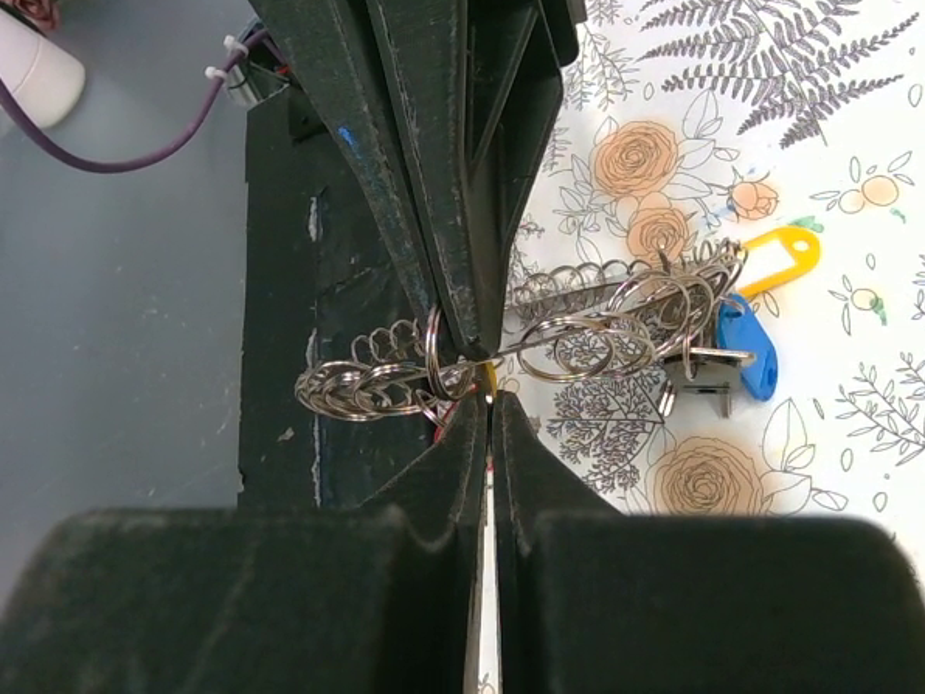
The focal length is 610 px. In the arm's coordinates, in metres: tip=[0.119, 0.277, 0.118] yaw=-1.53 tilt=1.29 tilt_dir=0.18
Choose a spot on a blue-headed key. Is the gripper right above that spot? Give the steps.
Blue-headed key: at (739, 329)
Spot straight below the gripper: (612, 470)
Error right in the picture ≈ 0.054 m
Error up in the picture ≈ 0.044 m
Picture right, in the arm's axes = (cos(yaw), sin(yaw)) = (cos(-1.53), sin(-1.53)) = (0.041, -0.999)
Picture up, in the arm's axes = (-sin(yaw), cos(yaw)) = (0.999, 0.041)
Move = error right · picture right + error up · picture up = 0.054 · (0.041, -0.999) + 0.044 · (0.999, 0.041) = (0.046, -0.052) m
New position = tip + move = (0.119, 0.277) + (0.046, -0.052) = (0.165, 0.225) m
Distance to move = √(0.046² + (-0.052)²) = 0.069 m
Lined up (within 0.02 m)? 0.069 ≥ 0.02, so no
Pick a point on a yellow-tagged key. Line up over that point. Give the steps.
Yellow-tagged key: at (784, 252)
Spot straight below the gripper: (612, 470)
Error right in the picture ≈ 0.074 m
Error up in the picture ≈ 0.077 m
Picture right, in the arm's axes = (cos(yaw), sin(yaw)) = (cos(-1.53), sin(-1.53)) = (0.041, -0.999)
Picture up, in the arm's axes = (-sin(yaw), cos(yaw)) = (0.999, 0.041)
Move = error right · picture right + error up · picture up = 0.074 · (0.041, -0.999) + 0.077 · (0.999, 0.041) = (0.080, -0.071) m
New position = tip + move = (0.119, 0.277) + (0.080, -0.071) = (0.199, 0.206) m
Distance to move = √(0.080² + (-0.071)²) = 0.107 m
Lined up before moving (within 0.02 m)? 0.107 ≥ 0.02, so no
